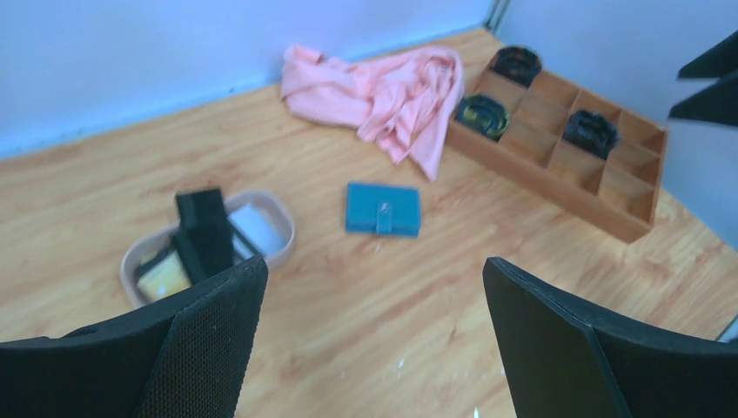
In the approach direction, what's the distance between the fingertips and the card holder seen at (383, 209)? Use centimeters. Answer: Around 25.9 centimeters
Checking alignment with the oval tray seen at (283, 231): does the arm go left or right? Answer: Left
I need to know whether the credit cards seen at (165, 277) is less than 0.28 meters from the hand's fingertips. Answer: No
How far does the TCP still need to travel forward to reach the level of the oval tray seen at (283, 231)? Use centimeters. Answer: Around 20.8 centimeters
